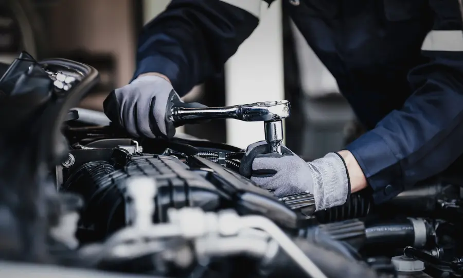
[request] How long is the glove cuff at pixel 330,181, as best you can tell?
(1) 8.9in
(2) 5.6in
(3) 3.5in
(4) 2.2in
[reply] (3)
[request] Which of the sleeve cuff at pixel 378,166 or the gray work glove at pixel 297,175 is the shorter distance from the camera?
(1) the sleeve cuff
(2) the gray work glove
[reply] (2)
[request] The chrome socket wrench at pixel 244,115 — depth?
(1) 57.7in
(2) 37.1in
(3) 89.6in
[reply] (2)
